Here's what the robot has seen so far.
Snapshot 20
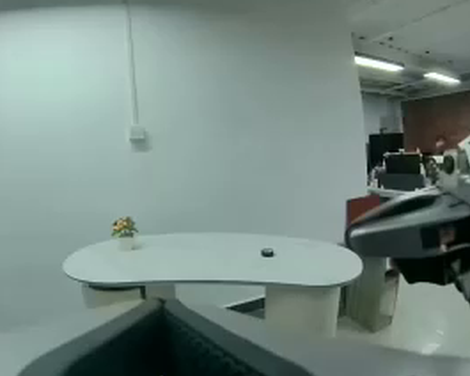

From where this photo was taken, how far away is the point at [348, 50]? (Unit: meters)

That's 2.05 meters.

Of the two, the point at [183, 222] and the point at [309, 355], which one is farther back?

My answer is the point at [183, 222].

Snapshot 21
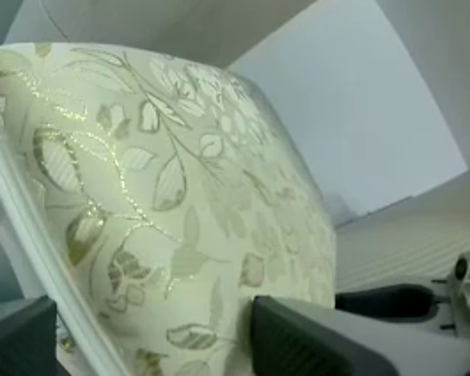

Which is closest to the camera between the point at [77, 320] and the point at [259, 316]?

Going with the point at [77, 320].

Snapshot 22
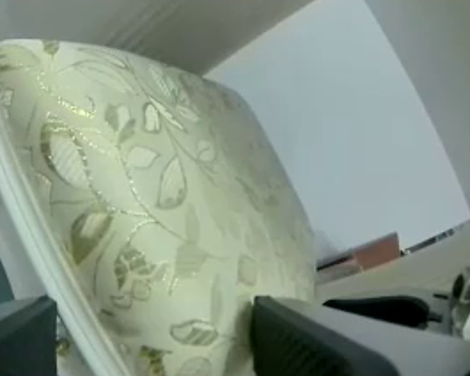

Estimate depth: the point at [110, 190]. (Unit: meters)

It's about 0.07 meters away.

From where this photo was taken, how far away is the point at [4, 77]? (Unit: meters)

Around 0.06 meters.

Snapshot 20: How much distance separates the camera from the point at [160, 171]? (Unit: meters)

Close to 1.40 meters.

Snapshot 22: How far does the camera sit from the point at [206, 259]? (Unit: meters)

About 0.10 meters from the camera.

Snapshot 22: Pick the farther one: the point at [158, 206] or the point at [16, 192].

The point at [158, 206] is farther.

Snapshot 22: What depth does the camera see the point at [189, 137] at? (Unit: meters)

That's 0.11 meters.

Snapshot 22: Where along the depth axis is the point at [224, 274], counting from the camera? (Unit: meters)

Estimated at 0.10 meters.

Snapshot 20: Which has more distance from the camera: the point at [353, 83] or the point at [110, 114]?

The point at [353, 83] is the more distant one.

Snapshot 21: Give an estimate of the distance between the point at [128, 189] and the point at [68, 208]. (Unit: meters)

Just about 0.02 meters.

